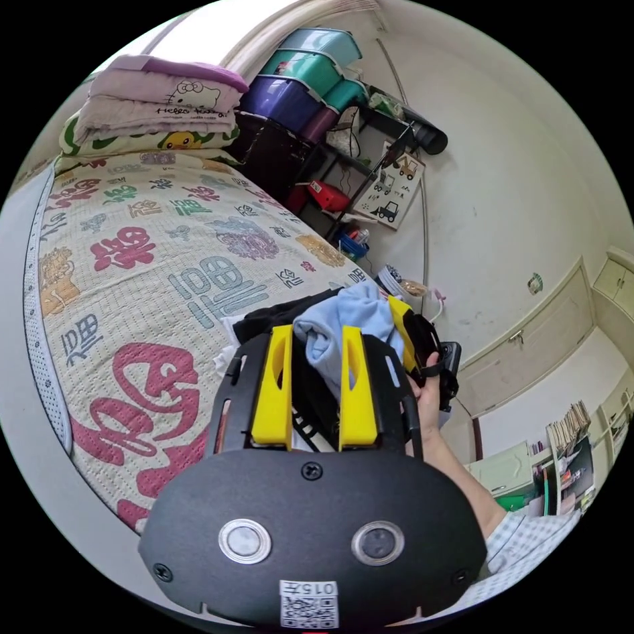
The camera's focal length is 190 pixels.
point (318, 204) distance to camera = 1.34 metres.
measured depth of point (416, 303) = 1.54 metres.
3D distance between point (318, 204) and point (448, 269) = 1.28 metres.
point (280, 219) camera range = 0.66 metres.
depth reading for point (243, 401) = 0.07 metres.
